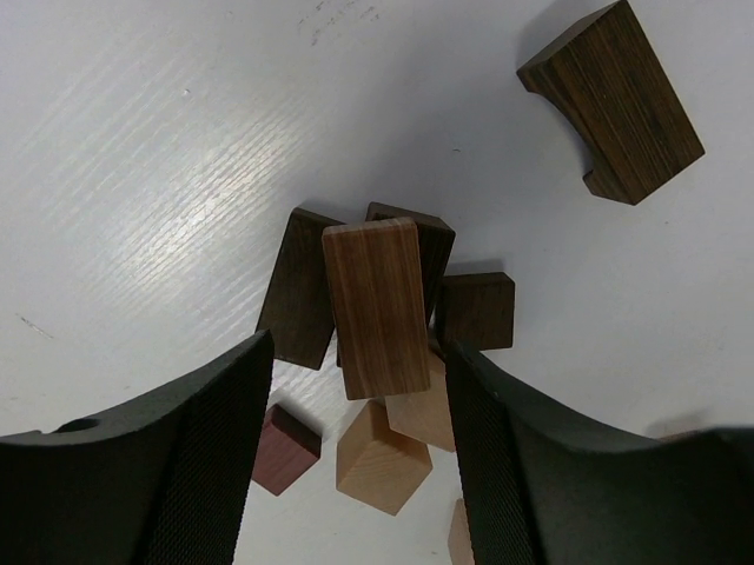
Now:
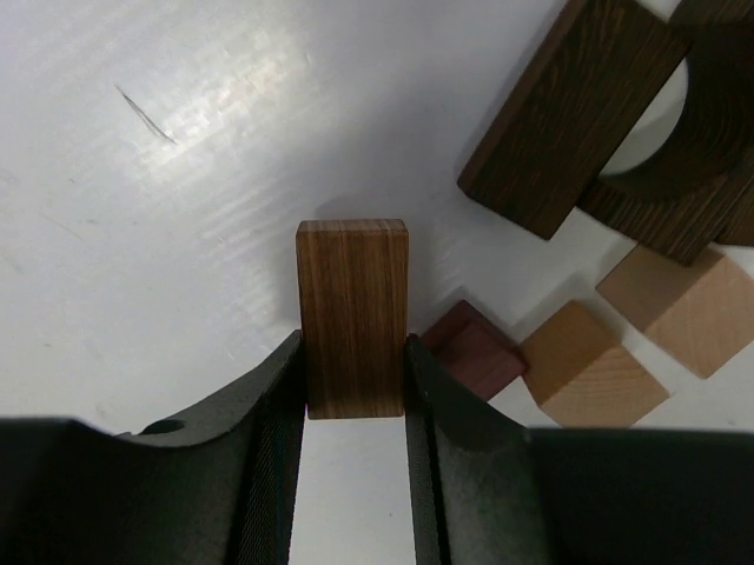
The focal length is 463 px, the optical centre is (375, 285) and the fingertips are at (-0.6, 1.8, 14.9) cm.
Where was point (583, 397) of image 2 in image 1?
[365, 477]
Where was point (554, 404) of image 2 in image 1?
[346, 485]
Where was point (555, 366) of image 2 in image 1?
[348, 456]
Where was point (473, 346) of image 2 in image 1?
[273, 442]
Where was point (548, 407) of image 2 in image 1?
[343, 487]
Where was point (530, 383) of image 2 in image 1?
[337, 469]
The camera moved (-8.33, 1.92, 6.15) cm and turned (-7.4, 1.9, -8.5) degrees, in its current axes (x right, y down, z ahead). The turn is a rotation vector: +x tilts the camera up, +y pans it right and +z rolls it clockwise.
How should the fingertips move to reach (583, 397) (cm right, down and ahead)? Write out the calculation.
Same point in image 1: (365, 477)
Lens distortion: small
Corrected for the turn = (365, 477) rotated by (7.4, -1.9, 8.5) degrees = (328, 406)
Shift in x = 328 - 583 = -255 px
Pixels from centre = 328 - 375 = -47 px
Depth = (focal length * move right - pixels from centre * move ahead) / shift = (463 * (-8.33) - (-47) * 6.15) / (-255) = (-3856.79 - (-289.05)) / (-255) = -3567.74 / (-255) = 14.0 cm
Right of the camera = (x - centre x) * depth / focal length = (583 - 375) * 14.0 / 463 = 6.3 cm
Down from the camera = (y - centre y) * depth / focal length = (397 - 285) * 14.0 / 463 = 3.4 cm
Offset = (right, down, depth) - fingertips = (6.3, 3.4, 14.0) - (-0.6, 1.8, 14.9) = (6.9, 1.6, -0.9) cm
Is that point where the fingertips would close? no
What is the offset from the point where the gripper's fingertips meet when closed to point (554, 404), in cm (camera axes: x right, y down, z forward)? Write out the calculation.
Same point in image 1: (346, 485)
Lens distortion: small
Corrected for the turn = (346, 485) rotated by (7.4, -1.9, 8.5) degrees = (308, 411)
Shift in x = 308 - 554 = -246 px
Pixels from centre = 308 - 375 = -67 px
Depth = (focal length * move right - pixels from centre * move ahead) / shift = (463 * (-8.33) - (-67) * 6.15) / (-246) = (-3856.79 - (-412.05)) / (-246) = -3444.74 / (-246) = 14.0 cm
Right of the camera = (x - centre x) * depth / focal length = (554 - 375) * 14.0 / 463 = 5.4 cm
Down from the camera = (y - centre y) * depth / focal length = (404 - 285) * 14.0 / 463 = 3.6 cm
Offset = (right, down, depth) - fingertips = (5.4, 3.6, 14.0) - (-0.6, 1.8, 14.9) = (6.0, 1.8, -0.9) cm
Is that point where the fingertips would close? no
